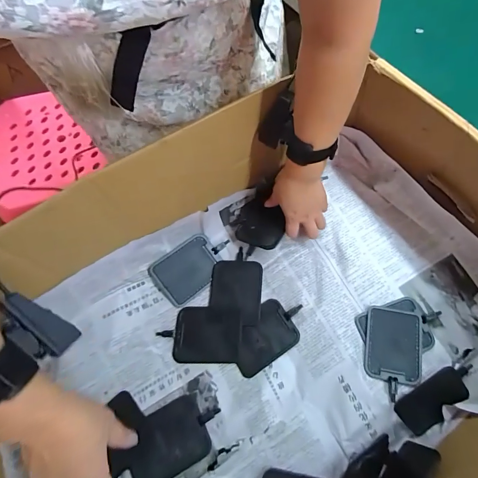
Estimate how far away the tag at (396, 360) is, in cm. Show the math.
Edges: (393, 309), (392, 402)
True size ≈ 13.6 cm
Size in the image = sqrt((393 - 392)^2 + (402 - 309)^2) = 93 px
Focal length ≈ 330 px
Distance from the camera = focal length * true size / size in the image = 330 * 13.6 / 93 = 48.3 cm
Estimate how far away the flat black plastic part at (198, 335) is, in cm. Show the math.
Edges: (157, 335), (240, 335)
True size ≈ 12.5 cm
Size in the image = 240 - 157 = 83 px
Distance from the camera = focal length * true size / size in the image = 330 * 12.5 / 83 = 49.7 cm
